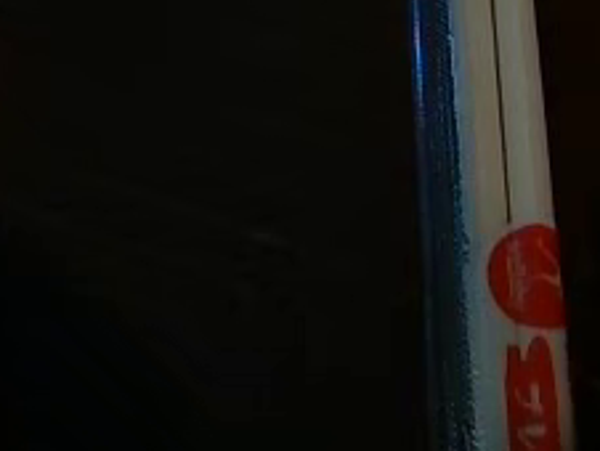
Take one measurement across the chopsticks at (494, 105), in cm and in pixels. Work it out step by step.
Actual size: about 1.3 cm
Edges: (415, 114), (542, 101)
Apparent size = sqrt((542 - 415)^2 + (114 - 101)^2) = 128 px
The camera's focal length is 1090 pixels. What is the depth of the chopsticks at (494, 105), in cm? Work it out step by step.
Depth = focal length * actual size / apparent size = 1090 * 1.3 / 128 = 11.1 cm
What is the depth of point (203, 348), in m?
0.104
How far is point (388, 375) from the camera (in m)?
0.101
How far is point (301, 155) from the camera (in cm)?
11.2
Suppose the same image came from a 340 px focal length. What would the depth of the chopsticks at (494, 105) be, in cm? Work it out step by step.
Depth = focal length * actual size / apparent size = 340 * 1.3 / 128 = 3.5 cm
